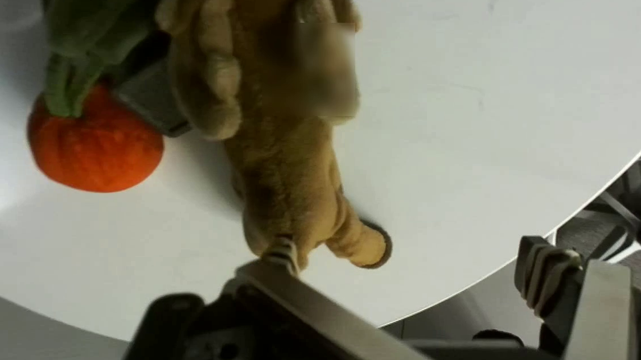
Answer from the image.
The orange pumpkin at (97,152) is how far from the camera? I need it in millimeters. Close to 272 millimeters.
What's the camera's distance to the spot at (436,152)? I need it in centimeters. Roughly 26.4 centimeters from the viewpoint.
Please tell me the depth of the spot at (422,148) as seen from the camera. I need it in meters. Roughly 0.265 meters.
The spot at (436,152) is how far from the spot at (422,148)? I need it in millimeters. My estimate is 10 millimeters.
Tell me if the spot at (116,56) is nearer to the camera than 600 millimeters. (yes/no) yes
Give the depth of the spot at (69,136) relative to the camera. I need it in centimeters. Around 26.8 centimeters.
